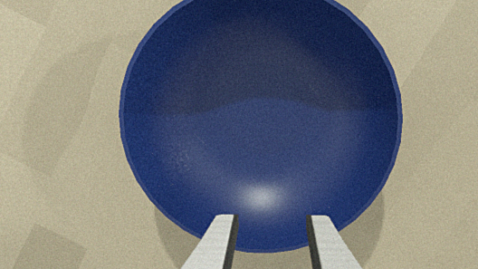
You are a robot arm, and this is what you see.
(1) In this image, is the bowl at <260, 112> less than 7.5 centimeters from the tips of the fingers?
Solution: No.
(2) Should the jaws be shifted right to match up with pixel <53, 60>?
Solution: No.
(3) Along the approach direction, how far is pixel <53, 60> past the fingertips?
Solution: 16.3 centimeters.
